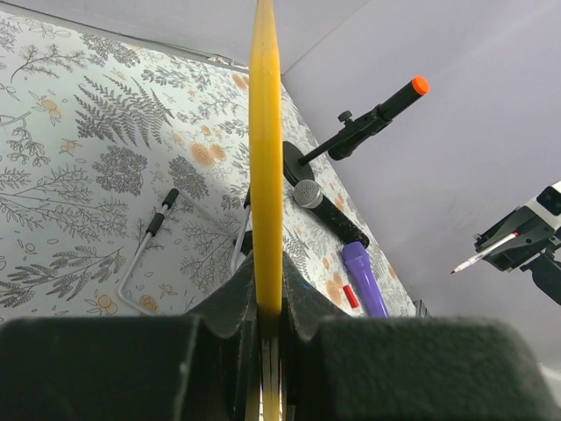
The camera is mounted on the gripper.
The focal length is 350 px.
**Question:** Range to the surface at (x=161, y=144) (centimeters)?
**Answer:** 42 cm, roughly.

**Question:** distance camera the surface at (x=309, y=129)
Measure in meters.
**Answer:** 0.92 m or so.

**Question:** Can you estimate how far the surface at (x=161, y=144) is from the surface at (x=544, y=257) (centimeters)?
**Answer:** That's roughly 60 cm.

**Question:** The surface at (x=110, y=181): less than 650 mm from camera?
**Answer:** yes

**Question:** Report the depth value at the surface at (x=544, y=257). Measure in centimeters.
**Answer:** I'd say 54 cm.

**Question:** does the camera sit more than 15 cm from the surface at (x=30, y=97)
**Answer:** yes

